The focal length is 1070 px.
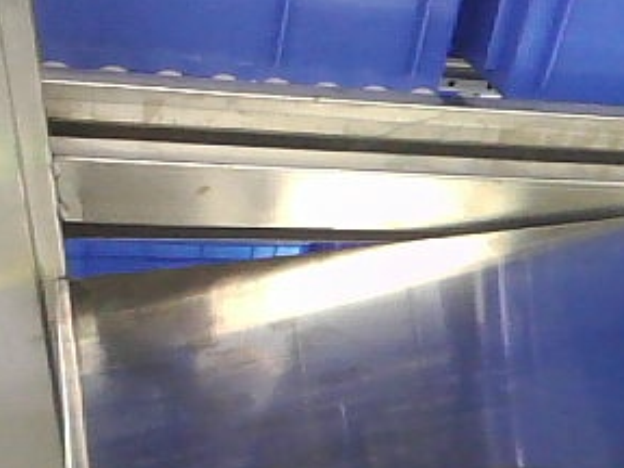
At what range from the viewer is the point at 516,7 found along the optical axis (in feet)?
2.383

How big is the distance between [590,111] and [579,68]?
0.045 meters

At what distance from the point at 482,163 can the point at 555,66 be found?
115mm

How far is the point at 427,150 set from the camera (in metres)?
0.689

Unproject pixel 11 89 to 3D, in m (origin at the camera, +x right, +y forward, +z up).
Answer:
(-0.148, 0.548, 0.071)

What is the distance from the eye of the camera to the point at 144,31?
2.303 feet

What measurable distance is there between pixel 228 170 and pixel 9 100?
0.125 metres

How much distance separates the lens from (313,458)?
1.574 ft

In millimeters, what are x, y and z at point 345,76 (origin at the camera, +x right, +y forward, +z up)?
(24, 750, 109)

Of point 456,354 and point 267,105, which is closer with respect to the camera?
point 456,354

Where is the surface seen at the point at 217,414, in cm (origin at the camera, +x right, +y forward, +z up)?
(-4.5, 50.6, -8.6)

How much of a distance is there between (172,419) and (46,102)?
212 mm

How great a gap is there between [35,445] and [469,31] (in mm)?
413

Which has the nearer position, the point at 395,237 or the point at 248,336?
the point at 248,336

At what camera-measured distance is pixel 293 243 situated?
0.660 m

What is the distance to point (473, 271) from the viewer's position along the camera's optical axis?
2.040 ft

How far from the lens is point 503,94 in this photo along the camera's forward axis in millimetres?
749

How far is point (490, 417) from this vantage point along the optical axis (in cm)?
50.5

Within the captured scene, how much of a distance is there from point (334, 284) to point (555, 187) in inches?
6.75

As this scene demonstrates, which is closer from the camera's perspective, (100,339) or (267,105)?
(100,339)

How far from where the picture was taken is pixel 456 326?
573mm
